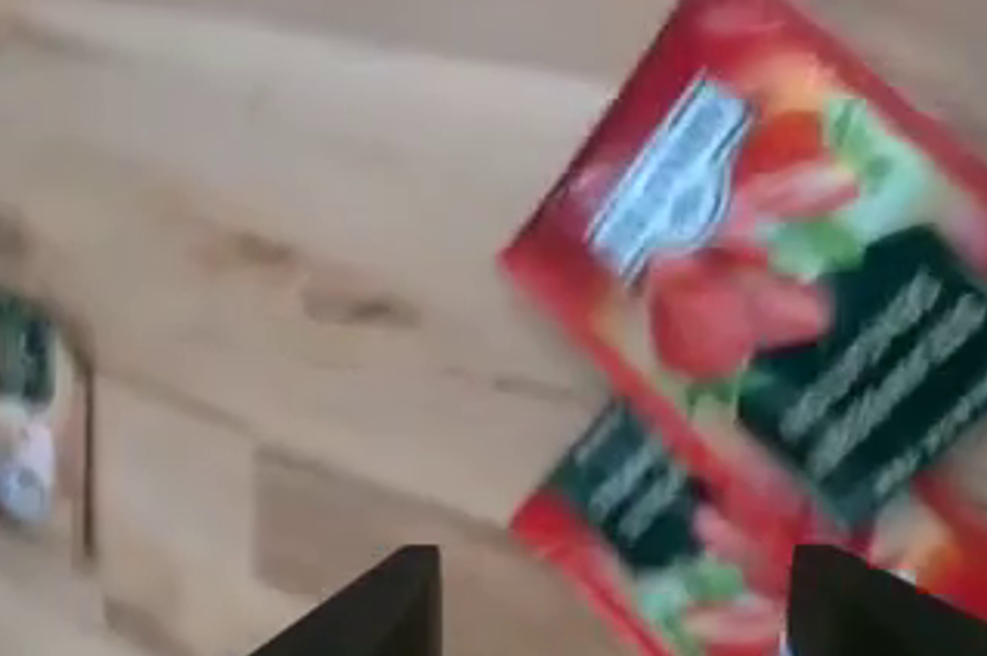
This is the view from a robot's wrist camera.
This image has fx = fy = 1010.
Left or right: in which direction does the red strawberry sachet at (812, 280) need to move to be horizontally centred, with the camera kept still?
left
Is the width of the red strawberry sachet greater than 0.05 meters?
yes
